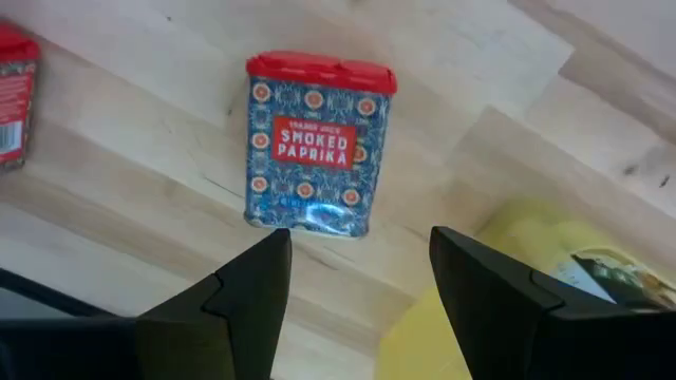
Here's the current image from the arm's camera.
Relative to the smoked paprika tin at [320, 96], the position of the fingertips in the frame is lower.
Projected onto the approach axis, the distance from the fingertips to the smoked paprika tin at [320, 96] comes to 5.4 centimetres.
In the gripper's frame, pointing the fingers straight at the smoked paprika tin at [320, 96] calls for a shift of 1.7 centimetres left and 4.1 centimetres up.
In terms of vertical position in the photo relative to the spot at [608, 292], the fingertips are further up.
